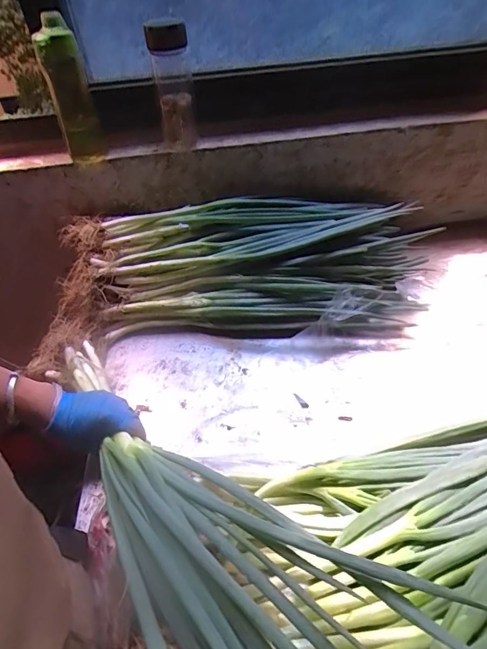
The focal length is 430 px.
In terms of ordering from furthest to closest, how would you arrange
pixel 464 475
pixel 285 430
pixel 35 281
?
pixel 35 281 > pixel 285 430 > pixel 464 475

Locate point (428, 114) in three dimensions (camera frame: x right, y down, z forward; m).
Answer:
(0.357, -0.406, 0.820)

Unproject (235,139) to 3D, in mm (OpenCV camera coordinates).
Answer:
(-16, -345, 790)

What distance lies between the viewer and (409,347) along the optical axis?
67.0 centimetres

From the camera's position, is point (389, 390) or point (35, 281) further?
point (35, 281)

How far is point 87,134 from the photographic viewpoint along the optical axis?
75.7cm

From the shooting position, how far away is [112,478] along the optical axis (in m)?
0.478

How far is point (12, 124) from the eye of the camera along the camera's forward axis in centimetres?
79.4

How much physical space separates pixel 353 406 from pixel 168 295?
34.8 centimetres

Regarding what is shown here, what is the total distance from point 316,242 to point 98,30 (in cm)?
51.8

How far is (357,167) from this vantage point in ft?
2.617

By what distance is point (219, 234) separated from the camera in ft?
2.408

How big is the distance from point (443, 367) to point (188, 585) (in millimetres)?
457

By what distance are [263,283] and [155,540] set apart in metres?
0.420

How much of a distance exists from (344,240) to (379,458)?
37.4 centimetres

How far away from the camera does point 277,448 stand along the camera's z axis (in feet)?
1.836

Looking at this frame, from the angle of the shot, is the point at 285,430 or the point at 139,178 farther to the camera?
the point at 139,178

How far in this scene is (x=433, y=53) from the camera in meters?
0.758

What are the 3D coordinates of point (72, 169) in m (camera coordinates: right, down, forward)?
(-0.308, -0.281, 0.770)

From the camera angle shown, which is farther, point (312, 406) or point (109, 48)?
point (109, 48)

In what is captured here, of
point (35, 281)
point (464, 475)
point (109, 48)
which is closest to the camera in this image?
point (464, 475)

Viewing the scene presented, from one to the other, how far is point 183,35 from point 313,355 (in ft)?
1.800

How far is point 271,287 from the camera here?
70.4 cm
